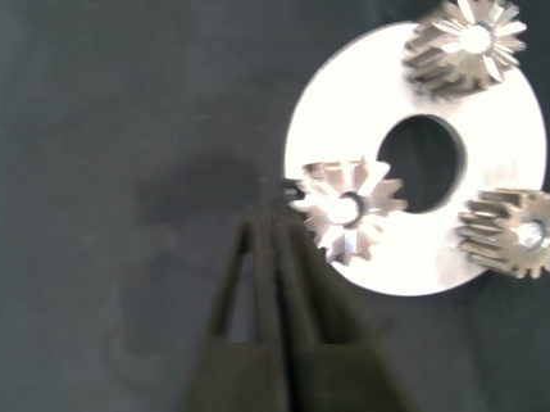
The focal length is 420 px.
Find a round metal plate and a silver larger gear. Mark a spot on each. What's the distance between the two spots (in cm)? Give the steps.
Round metal plate: pixel (362, 98), depth ≈ 19.8 cm
Silver larger gear: pixel (516, 230), depth ≈ 19.1 cm
Gap across the image ≈ 9.4 cm
Depth gap = 19.8 - 19.1 = 0.7 cm
Straight-line distance = √(gap across the image² + depth gap²) = √(9.4² + 0.7²) = 9.4 cm
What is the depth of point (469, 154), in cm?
21.0
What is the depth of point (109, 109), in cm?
20.0
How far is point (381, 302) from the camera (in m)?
0.226
